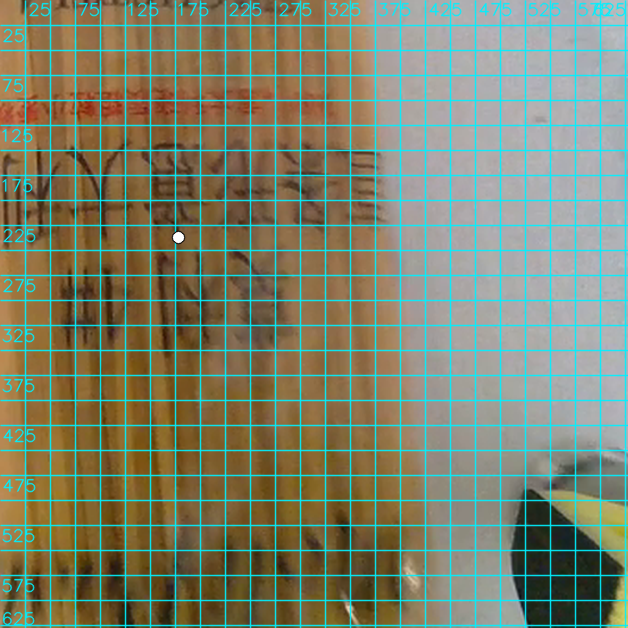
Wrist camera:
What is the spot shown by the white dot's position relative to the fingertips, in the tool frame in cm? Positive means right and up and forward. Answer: [-0.9, +2.7, +3.2]
